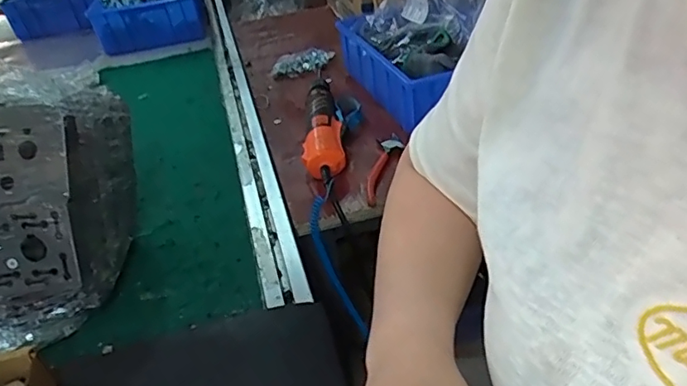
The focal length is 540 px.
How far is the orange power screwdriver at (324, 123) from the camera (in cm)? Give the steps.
Edges: (319, 77), (325, 182)
True size parallel to the image plane ≈ 14.2 cm
Size in the image = √((325 − 319)² + (182 − 77)²) = 105 px
Distance from the camera = focal length × true size / size in the image = 540 × 14.2 / 105 = 73.0 cm
